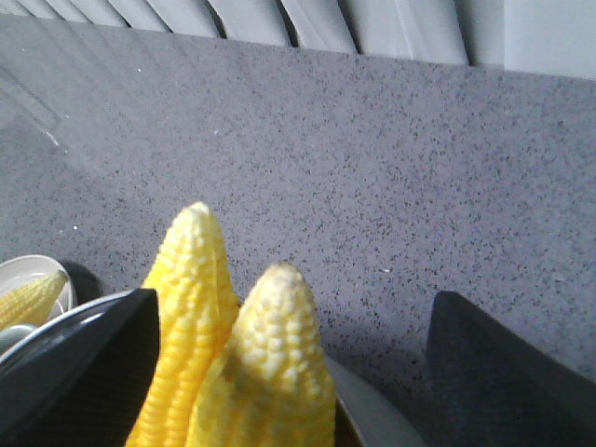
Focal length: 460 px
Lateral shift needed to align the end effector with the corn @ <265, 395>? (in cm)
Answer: Estimate: 0.9 cm left.
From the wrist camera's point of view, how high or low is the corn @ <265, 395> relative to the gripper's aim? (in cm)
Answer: Jog 1.6 cm down.
